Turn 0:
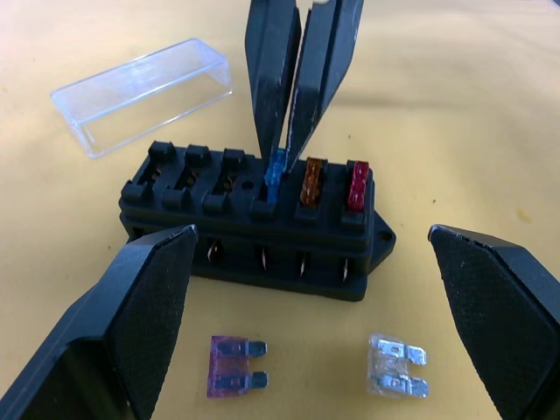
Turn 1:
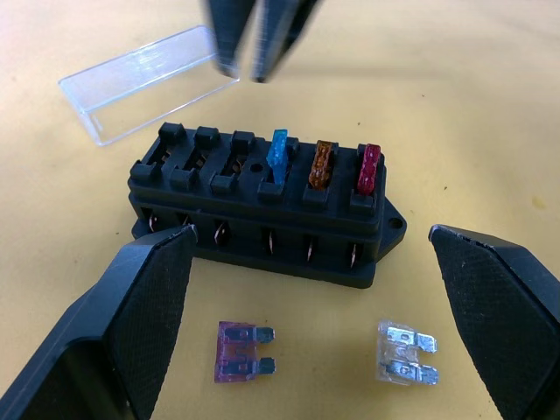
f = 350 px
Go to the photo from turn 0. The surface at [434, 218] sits 15.9 cm from the camera.
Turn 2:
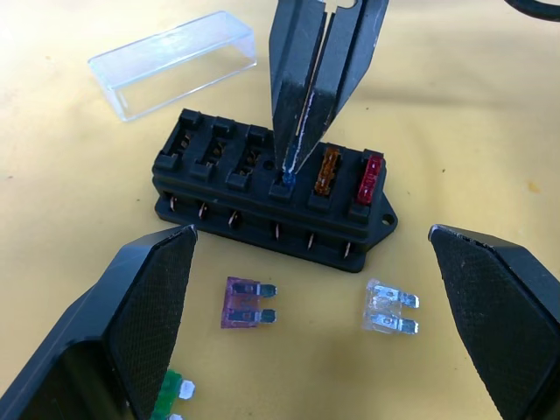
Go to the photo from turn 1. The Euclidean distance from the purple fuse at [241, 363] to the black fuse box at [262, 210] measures 5.2 cm.
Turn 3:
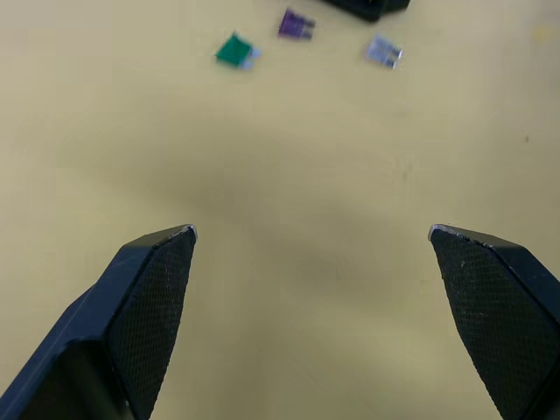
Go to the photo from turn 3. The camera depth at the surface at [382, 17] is 22.3 cm.
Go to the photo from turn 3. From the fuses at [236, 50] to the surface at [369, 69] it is 8.1 cm.
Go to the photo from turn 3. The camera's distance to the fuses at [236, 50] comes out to 20.5 cm.
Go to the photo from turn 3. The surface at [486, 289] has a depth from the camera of 7.6 cm.
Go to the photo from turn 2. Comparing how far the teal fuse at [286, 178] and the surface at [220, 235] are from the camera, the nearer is the teal fuse at [286, 178].
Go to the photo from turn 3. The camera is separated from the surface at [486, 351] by 7.5 cm.
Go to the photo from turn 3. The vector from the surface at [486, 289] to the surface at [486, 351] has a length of 1.4 cm.
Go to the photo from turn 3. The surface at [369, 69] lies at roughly 20.7 cm from the camera.
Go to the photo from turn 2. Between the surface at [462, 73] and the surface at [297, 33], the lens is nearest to the surface at [297, 33].
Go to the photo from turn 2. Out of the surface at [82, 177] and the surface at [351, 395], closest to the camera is the surface at [351, 395].
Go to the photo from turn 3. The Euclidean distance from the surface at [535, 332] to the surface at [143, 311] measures 7.3 cm.
